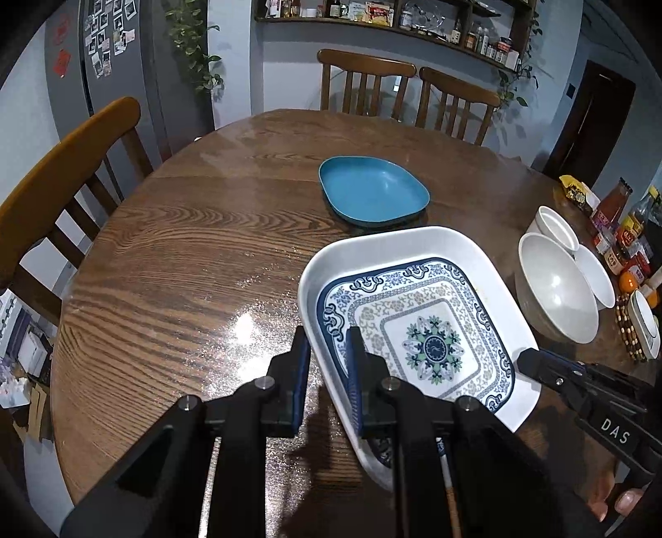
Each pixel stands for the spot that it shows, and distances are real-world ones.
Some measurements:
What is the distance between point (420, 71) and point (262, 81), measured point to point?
Roughly 30.7 inches
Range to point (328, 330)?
Roughly 5.3 inches
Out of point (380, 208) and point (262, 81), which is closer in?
Point (380, 208)
